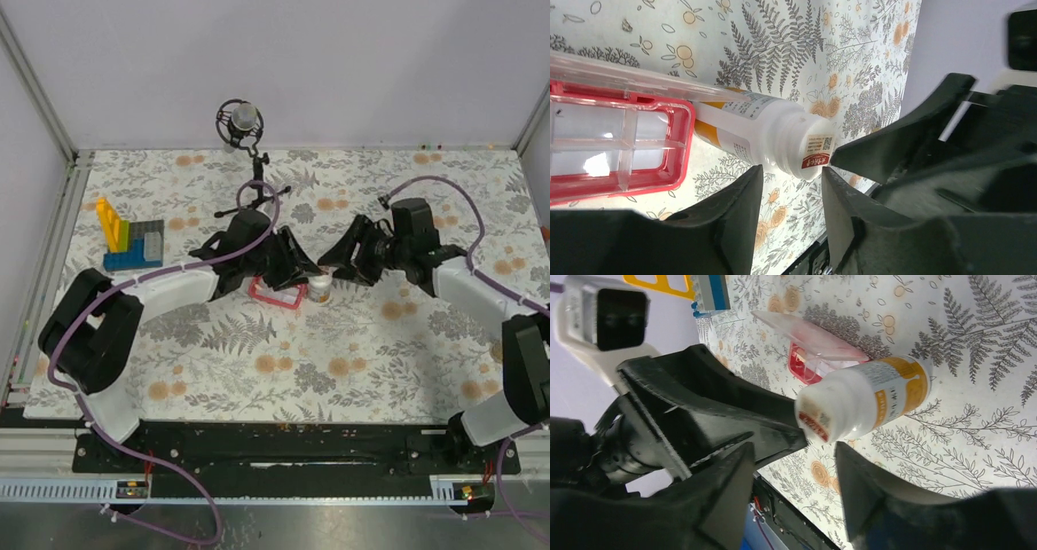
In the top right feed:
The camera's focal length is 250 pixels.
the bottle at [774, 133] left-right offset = Left 1 centimeter
